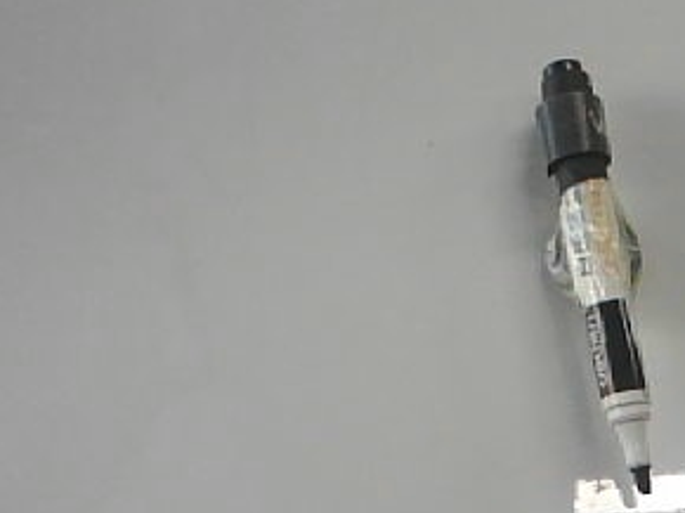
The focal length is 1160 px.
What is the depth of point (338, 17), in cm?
38.8
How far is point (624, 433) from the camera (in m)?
0.34
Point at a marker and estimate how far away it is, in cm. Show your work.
Pixel: (594, 249)
Endpoints: (577, 63), (607, 419)
Size in pixels = sqrt((607 - 577)**2 + (419 - 63)**2) = 357 px
Real size ~ 11.0 cm
Distance from the camera = focal length * real size / size in pixels = 1160 * 11.0 / 357 = 35.7 cm
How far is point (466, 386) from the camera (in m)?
0.37
